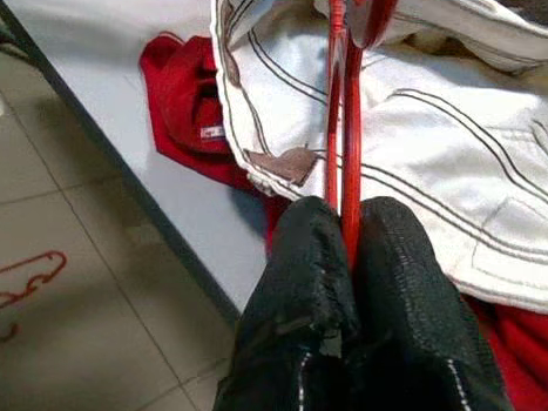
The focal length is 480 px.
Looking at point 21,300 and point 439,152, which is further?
point 21,300

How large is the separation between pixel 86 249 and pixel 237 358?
1070 mm

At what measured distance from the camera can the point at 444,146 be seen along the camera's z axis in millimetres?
211

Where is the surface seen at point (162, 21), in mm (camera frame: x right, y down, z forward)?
(-94, -157, 406)

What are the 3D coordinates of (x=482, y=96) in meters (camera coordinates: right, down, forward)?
(0.113, -0.059, 0.248)

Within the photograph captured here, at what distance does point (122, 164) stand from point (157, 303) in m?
0.797

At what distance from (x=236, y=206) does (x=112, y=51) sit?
0.165 m

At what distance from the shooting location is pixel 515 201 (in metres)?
0.210

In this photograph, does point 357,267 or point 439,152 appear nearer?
point 357,267

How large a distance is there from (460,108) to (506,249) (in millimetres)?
78

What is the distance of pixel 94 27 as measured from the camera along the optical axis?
363 mm

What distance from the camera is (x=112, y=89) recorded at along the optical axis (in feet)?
1.026

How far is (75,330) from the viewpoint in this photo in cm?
93.8

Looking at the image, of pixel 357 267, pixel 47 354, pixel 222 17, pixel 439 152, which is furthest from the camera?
pixel 47 354

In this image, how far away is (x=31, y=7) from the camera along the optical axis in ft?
1.158

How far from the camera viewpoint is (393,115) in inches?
8.65

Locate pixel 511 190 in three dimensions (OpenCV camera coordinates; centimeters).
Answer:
(11.0, -0.7, 21.3)

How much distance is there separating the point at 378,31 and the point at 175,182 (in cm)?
21.0

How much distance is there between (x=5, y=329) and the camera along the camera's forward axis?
0.908 metres

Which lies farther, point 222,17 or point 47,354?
point 47,354

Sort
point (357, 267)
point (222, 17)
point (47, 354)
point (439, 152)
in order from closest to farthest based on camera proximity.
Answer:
1. point (357, 267)
2. point (439, 152)
3. point (222, 17)
4. point (47, 354)

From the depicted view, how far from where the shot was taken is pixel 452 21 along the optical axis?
260mm
